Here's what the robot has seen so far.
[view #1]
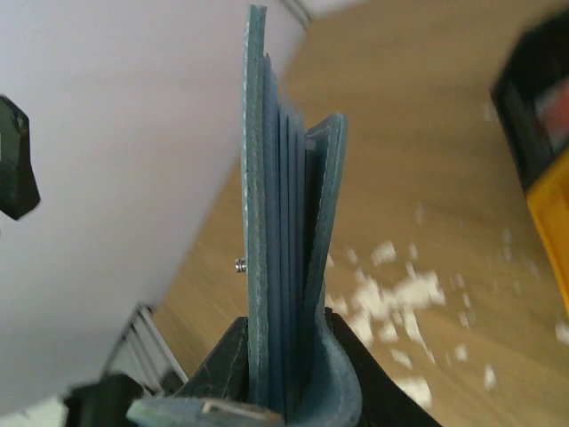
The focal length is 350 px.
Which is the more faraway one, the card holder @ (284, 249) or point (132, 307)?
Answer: Point (132, 307) lies farther out.
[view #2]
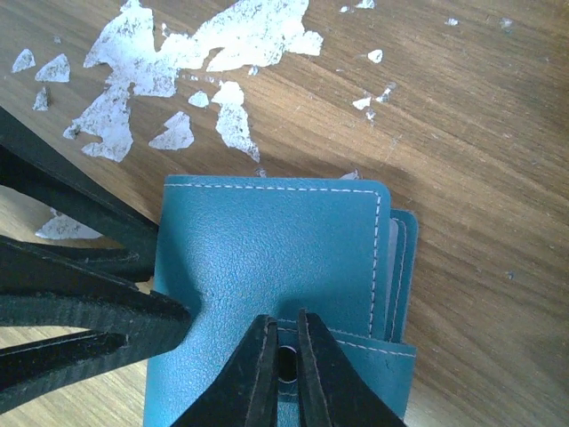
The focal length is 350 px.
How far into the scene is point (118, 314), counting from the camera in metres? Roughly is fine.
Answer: Depth: 0.08 meters.
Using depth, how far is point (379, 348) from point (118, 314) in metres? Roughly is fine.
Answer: It's about 0.07 meters.
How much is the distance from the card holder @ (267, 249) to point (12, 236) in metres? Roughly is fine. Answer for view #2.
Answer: About 0.12 meters.
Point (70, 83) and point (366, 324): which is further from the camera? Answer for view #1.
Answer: The more distant is point (70, 83).
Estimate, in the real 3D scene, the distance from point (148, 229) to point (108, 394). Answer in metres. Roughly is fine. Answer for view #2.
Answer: About 0.07 meters.
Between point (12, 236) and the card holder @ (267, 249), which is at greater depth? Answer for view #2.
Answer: Point (12, 236) is further away.
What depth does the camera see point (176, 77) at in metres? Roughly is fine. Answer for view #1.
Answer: I'd estimate 0.65 meters.
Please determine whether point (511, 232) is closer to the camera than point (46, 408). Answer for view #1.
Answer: yep
